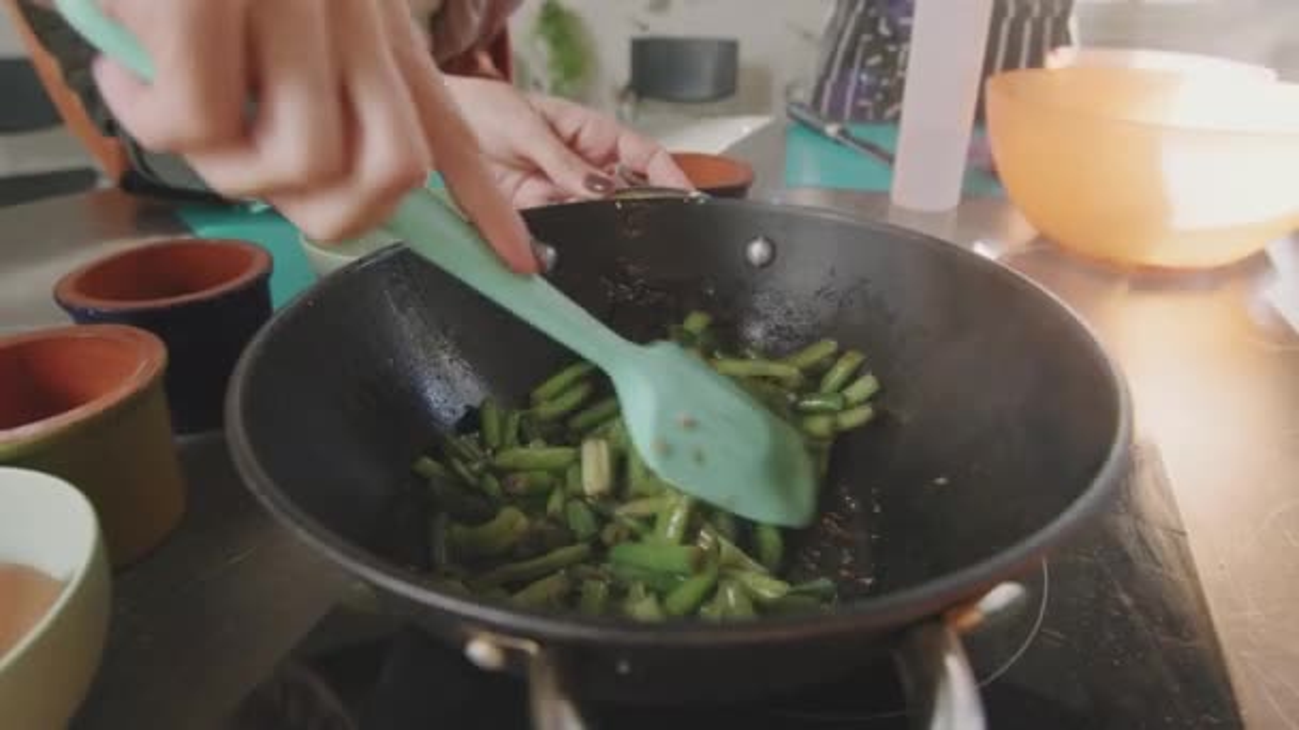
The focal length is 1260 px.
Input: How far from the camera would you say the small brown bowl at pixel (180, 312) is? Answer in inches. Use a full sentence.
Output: The small brown bowl at pixel (180, 312) is at a depth of 17.7 inches.
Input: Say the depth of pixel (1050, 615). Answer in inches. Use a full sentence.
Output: Relative to the camera, pixel (1050, 615) sits at a depth of 15.7 inches.
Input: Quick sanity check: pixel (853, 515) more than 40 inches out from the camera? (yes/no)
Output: No
